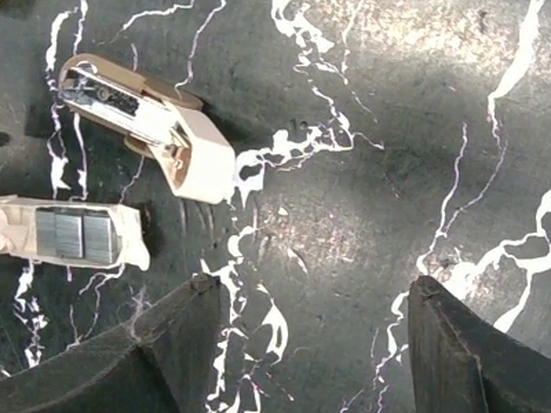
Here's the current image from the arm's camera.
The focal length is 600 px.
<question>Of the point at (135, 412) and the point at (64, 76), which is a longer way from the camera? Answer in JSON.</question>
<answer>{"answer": "point at (64, 76)"}</answer>
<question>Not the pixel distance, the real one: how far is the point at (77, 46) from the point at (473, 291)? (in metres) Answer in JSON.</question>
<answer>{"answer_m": 0.208}</answer>
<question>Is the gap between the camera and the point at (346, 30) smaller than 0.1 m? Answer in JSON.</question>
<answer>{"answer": false}</answer>
